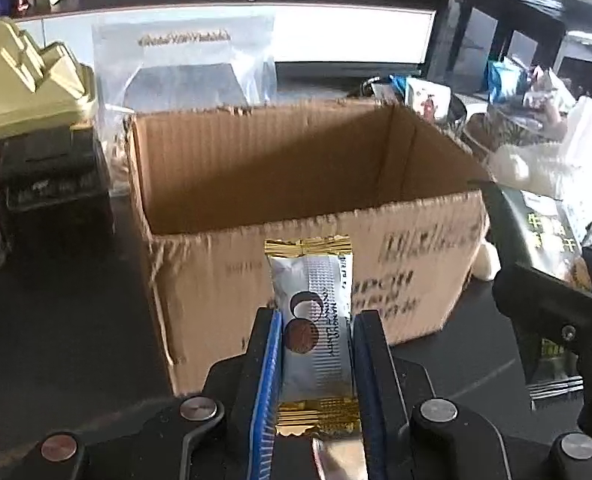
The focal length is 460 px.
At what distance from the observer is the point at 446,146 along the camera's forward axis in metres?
0.342

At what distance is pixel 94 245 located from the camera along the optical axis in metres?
0.421

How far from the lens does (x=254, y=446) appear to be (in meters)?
0.073

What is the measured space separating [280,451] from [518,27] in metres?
1.906

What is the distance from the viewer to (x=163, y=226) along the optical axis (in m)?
0.386

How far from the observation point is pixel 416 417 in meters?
0.077

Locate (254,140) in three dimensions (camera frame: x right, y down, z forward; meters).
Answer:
(-0.034, -0.079, 0.364)

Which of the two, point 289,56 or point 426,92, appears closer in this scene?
point 426,92

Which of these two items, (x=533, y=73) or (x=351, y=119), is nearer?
(x=351, y=119)

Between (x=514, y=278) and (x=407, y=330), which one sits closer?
(x=514, y=278)

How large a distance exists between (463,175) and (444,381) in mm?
167

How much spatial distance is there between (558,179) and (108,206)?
1.497ft

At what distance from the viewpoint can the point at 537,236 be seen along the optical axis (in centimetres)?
15.7

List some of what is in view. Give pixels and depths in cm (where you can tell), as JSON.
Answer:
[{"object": "open cardboard box", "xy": [292, 153], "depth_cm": 38.5}, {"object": "clear bag", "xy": [185, 64]}, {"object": "gold box", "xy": [19, 79], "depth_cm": 39.0}]

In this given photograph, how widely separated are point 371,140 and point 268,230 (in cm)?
20.3

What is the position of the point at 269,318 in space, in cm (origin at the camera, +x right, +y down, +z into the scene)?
(-0.7, 2.0, 11.6)

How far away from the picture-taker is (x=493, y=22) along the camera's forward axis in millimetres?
1743

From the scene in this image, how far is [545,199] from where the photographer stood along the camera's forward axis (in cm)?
17.2
